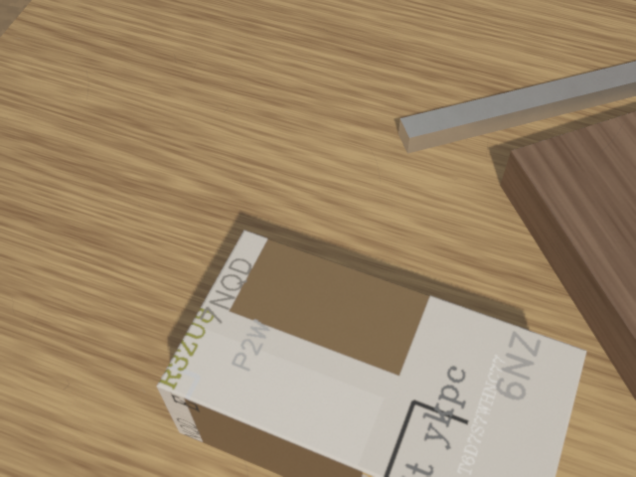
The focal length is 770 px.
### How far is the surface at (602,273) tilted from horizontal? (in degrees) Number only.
0

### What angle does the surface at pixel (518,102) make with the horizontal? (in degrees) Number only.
0

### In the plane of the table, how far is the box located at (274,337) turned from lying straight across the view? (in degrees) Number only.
23

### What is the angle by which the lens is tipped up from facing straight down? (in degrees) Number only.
33

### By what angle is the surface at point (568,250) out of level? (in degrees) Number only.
90

